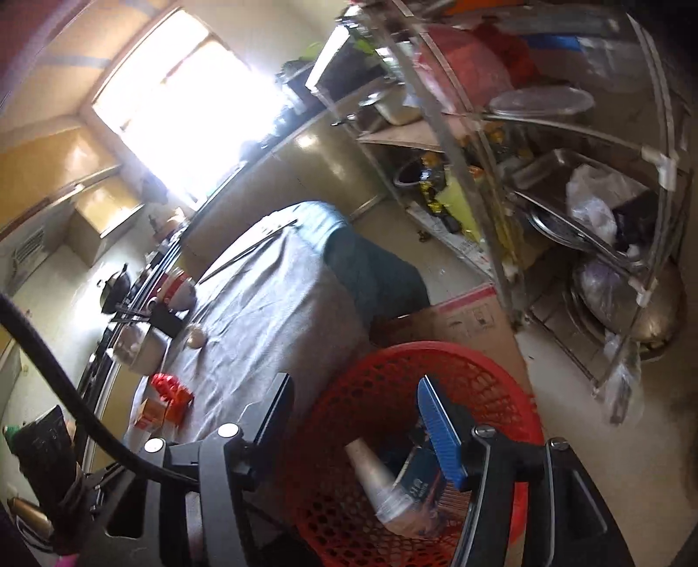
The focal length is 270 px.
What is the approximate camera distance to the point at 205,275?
2.719ft

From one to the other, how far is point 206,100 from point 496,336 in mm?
2417

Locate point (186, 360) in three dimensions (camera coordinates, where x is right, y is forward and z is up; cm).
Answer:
(-35.6, 48.6, -11.2)

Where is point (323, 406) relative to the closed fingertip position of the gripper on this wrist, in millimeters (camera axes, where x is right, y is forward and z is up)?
(-33, 144, -70)

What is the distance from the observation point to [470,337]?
1.204 feet

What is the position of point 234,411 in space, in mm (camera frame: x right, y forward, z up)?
(-138, 272, -121)

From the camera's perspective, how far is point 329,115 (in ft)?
4.194

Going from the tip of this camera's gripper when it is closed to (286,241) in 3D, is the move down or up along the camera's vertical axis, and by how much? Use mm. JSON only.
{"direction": "up", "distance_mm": 151}

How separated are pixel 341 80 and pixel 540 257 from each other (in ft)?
5.098

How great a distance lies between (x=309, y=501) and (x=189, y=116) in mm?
2482

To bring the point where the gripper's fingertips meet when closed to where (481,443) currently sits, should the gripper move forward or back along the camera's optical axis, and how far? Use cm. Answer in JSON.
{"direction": "back", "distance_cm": 6.1}

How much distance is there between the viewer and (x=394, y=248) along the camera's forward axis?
4.381ft

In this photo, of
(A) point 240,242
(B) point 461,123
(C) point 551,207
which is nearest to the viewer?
(C) point 551,207

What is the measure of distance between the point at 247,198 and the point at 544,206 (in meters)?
1.615

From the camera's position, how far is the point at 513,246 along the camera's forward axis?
0.510 meters

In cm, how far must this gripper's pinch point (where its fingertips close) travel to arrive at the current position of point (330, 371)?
15.2

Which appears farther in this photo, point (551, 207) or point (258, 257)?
point (258, 257)

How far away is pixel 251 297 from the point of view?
1.421 feet

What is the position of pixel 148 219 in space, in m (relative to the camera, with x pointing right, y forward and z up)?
(-1.779, 1.744, 0.765)

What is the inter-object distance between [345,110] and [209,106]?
120.1cm

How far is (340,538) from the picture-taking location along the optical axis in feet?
0.643

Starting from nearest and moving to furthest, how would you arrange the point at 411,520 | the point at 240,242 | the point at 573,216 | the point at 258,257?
the point at 411,520
the point at 573,216
the point at 258,257
the point at 240,242

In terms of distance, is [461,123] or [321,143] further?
[321,143]

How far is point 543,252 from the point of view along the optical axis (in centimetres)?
60.1

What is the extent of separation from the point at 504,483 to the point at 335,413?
0.248m

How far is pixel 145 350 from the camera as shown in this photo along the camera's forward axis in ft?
1.975

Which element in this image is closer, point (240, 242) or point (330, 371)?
point (330, 371)
